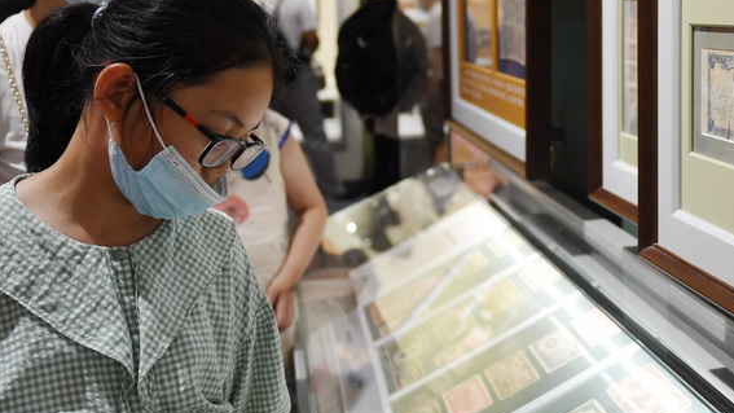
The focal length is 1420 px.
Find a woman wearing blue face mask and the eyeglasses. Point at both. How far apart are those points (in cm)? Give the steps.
Woman wearing blue face mask: at (99, 381), depth: about 150.7 cm
Eyeglasses: at (220, 144), depth: about 154.8 cm
Offset in the image plane: about 28.1 cm
Depth offset = 154.8 - 150.7 = 4.1 cm
Straight-line distance = sqrt(offset in the image plane^2 + depth offset^2) = sqrt(28.1^2 + 4.1^2) = 28.4 cm
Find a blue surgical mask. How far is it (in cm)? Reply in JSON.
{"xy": [161, 179], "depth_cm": 152.8}
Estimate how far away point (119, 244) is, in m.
1.573
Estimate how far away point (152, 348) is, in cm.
152.4
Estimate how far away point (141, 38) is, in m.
1.502
